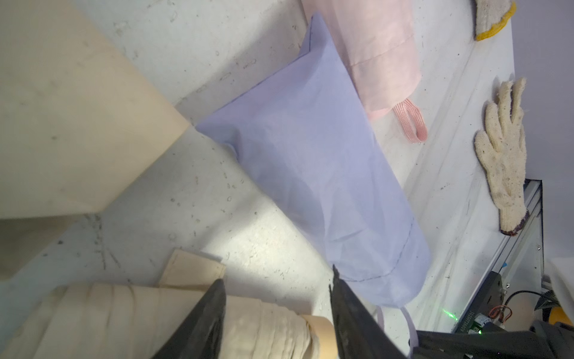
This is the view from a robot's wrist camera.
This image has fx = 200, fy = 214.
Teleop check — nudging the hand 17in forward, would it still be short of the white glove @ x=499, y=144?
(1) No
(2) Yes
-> (1)
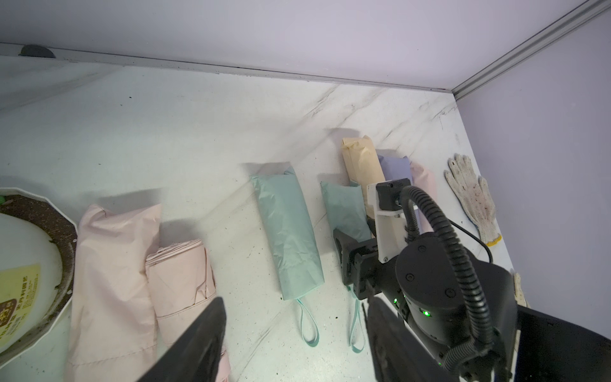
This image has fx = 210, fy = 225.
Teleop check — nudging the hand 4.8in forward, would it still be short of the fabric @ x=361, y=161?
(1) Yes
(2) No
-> (1)
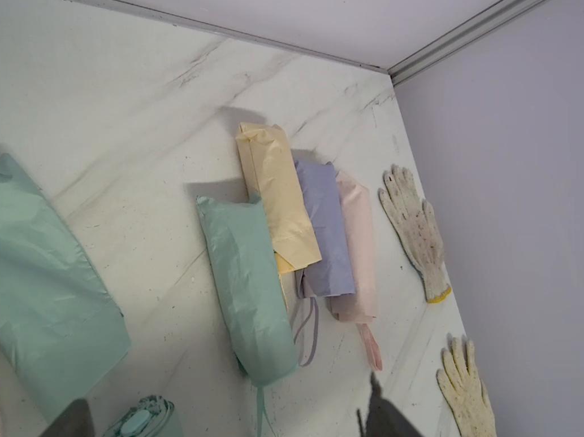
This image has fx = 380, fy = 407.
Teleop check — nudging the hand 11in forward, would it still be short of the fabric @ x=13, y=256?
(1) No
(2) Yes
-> (1)
